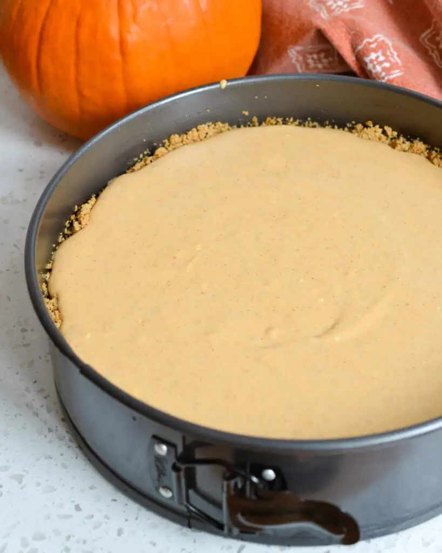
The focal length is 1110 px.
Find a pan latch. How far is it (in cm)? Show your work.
Pixel: (249, 500)
Edges: (150, 467), (359, 538)
Size in pixels = √((359 - 150)² + (538 - 467)²) = 221 px
Physical size ≈ 9.0 cm
Distance = focal length × physical size / size in pixels = 1110 × 9.0 / 221 = 45.2 cm
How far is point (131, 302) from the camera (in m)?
0.558
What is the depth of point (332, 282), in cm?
56.5
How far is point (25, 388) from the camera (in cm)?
57.0
